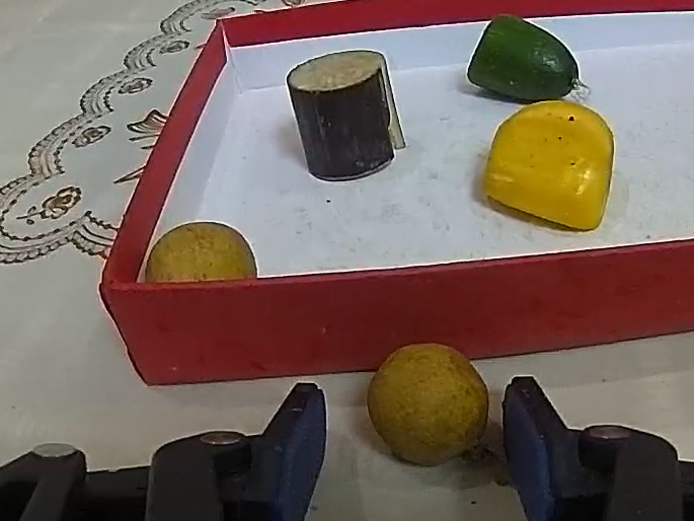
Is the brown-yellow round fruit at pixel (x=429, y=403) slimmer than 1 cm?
no
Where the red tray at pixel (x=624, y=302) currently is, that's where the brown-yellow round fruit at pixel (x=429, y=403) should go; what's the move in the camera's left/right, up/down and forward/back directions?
right by 4.6 cm, then up by 1.7 cm, then forward by 2.7 cm
